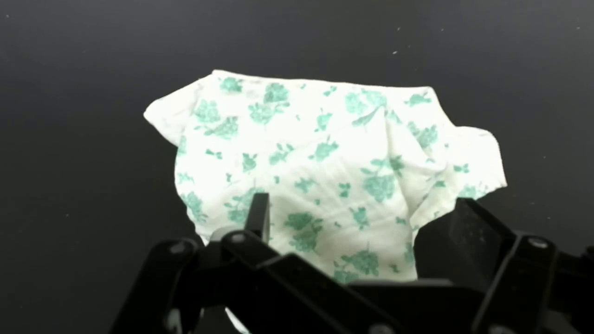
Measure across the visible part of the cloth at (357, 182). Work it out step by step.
Physical size: about 17.7 cm
Edge pixels: (174, 168), (487, 193)
Size in pixels = sqrt((487 - 174)^2 + (193 - 168)^2) = 314 px
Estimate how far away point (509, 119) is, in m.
0.203
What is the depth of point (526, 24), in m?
0.191
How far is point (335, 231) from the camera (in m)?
0.169
